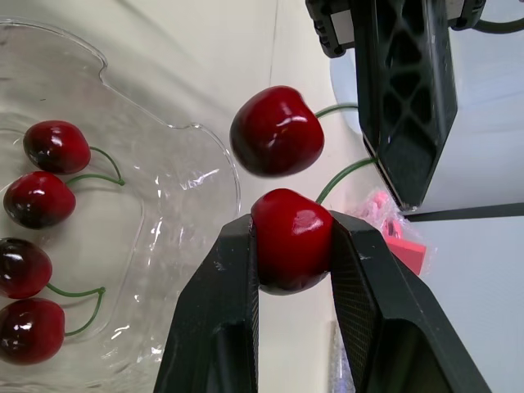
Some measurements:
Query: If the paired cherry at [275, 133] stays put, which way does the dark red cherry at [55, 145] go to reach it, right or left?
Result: Right.
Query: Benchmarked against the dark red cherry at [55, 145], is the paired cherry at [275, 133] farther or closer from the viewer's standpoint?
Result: Closer.
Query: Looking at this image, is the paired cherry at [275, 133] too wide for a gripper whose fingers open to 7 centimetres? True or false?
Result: False.
